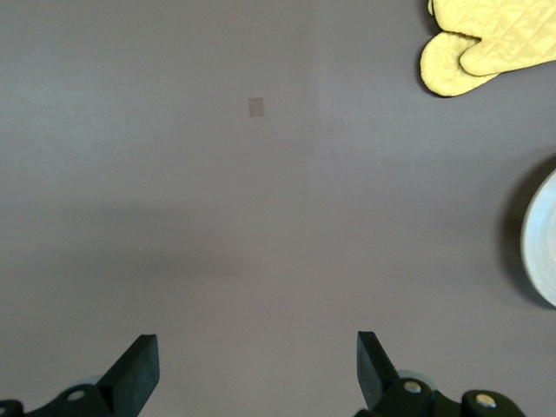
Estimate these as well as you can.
Looking at this photo, what's the depth of the spot at column 62, row 75 (cm)? Leave out the unit.
52.8
How far off is the spot at column 238, row 269 from whoever took this picture (cm)? Leave out the unit.
58.5
Can you tell how far the spot at column 361, row 235 is from the camera (cm)? Leave out the unit.
57.9
